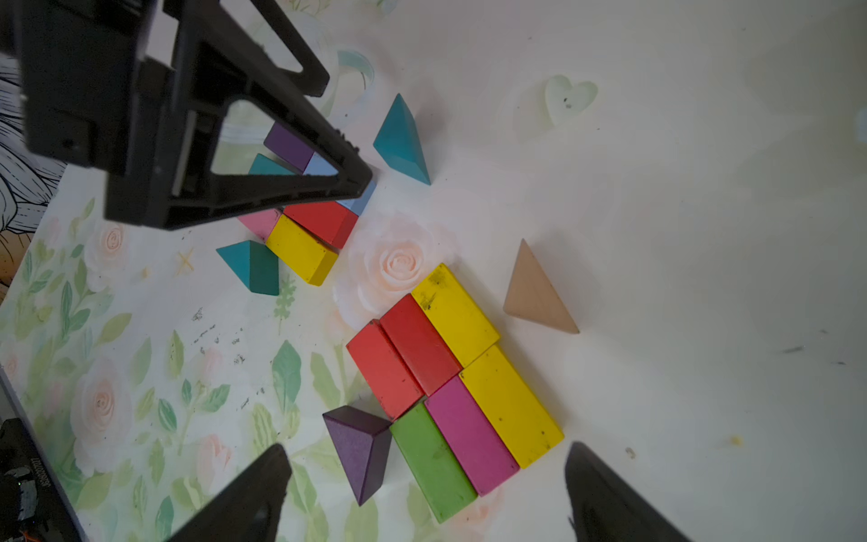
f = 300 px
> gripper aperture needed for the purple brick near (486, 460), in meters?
about 0.028 meters
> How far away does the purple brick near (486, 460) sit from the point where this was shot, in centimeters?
about 18.1 centimeters
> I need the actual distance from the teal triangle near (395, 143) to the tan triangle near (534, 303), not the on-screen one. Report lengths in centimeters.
about 13.6 centimeters
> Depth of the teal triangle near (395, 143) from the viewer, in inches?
about 8.3 inches
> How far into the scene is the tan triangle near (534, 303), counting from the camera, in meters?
about 0.174 meters
